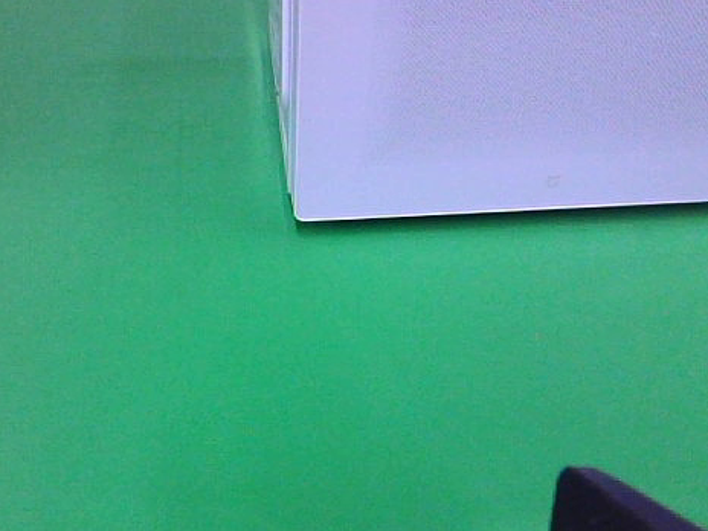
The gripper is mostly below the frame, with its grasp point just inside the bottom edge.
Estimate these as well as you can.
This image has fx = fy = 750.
Input: How far away does the microwave near (514, 104) sit from the point where this was shot? Use cm.
Output: Close to 48.8 cm.
Input: gripper has to go left to reach the microwave near (514, 104)?
Output: no
